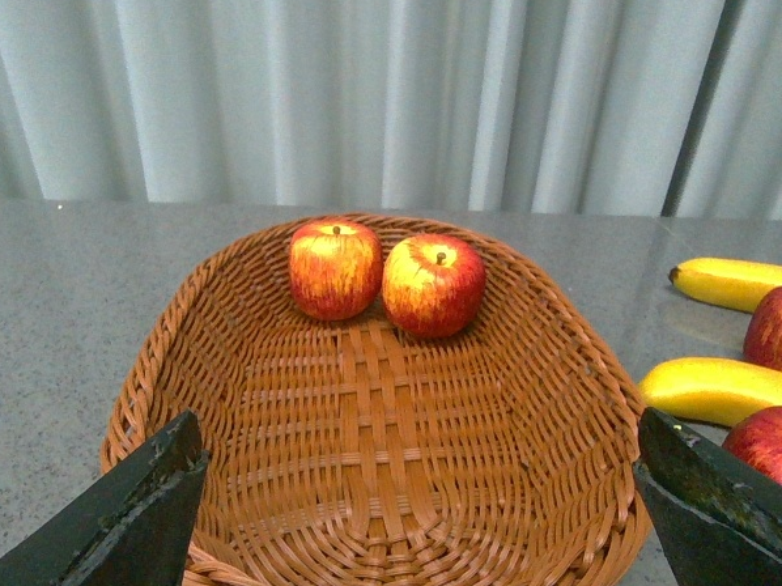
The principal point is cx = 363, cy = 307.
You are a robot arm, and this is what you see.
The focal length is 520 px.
Locate the banana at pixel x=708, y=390 relative to the gripper fingertips. Express the answer as x, y, z in meters on the camera axes x right, y down, z forward. (0.198, 0.029, 0.208)
